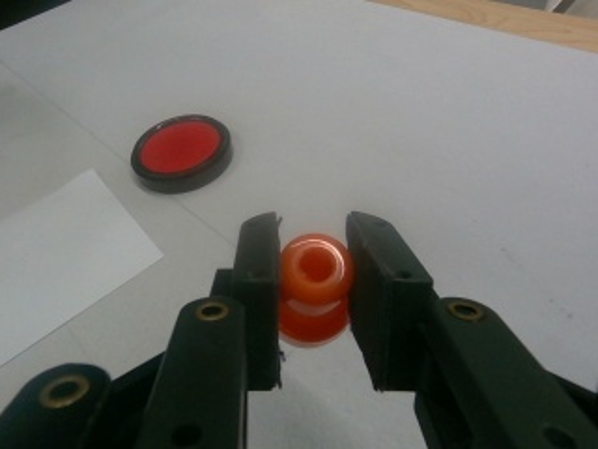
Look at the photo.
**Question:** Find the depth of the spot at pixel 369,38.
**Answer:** Approximately 369 millimetres.

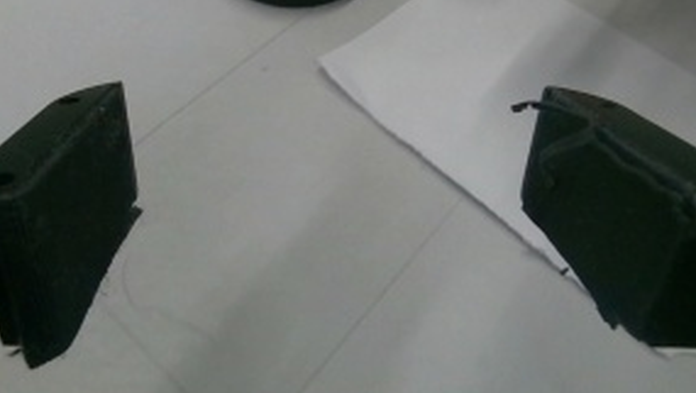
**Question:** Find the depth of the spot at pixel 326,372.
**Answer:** Approximately 144 millimetres.

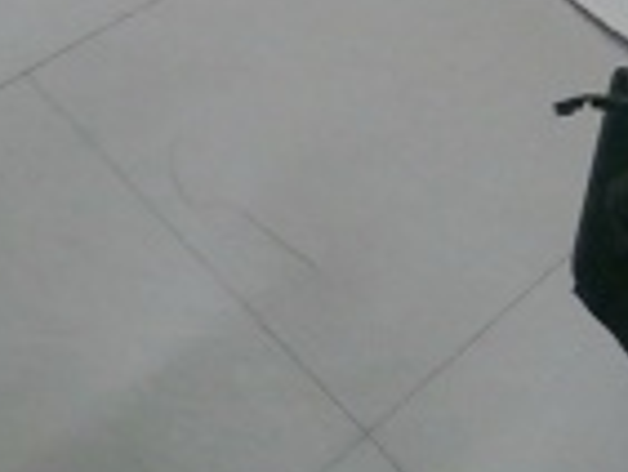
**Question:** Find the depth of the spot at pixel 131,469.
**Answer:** Approximately 143 millimetres.

